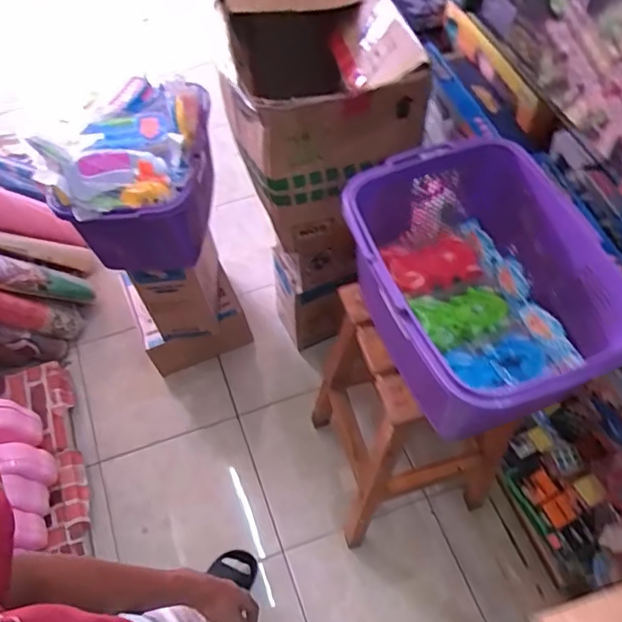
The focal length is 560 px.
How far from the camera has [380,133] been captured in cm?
96.2

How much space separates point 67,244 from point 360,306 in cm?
109.9

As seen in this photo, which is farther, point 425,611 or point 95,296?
point 95,296

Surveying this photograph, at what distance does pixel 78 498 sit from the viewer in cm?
135.8

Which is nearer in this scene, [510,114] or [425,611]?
[510,114]

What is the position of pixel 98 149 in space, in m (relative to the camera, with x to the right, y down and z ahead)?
(-0.388, -0.291, 1.054)

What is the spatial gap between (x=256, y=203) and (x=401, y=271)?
3.830 ft

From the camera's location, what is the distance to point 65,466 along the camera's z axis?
1387 millimetres

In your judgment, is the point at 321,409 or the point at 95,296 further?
the point at 95,296

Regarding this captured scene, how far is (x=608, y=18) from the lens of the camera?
769 millimetres

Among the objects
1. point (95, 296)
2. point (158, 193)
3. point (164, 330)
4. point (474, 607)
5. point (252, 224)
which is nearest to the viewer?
point (158, 193)

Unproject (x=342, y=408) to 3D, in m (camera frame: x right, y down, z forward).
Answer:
(0.069, 0.220, 1.241)

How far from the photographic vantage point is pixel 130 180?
3.464 feet

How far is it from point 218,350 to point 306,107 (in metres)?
0.856

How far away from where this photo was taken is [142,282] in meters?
1.305

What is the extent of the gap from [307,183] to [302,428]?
2.492ft

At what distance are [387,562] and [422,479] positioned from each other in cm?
32.2

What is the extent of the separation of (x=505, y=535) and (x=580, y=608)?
88.8 cm

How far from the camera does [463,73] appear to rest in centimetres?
117.1

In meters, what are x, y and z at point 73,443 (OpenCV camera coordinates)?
(-0.637, 0.356, 1.471)

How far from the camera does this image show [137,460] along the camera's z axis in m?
1.472

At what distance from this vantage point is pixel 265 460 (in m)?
1.488

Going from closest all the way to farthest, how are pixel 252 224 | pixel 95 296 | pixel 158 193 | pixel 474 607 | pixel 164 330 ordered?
pixel 158 193 → pixel 474 607 → pixel 164 330 → pixel 95 296 → pixel 252 224
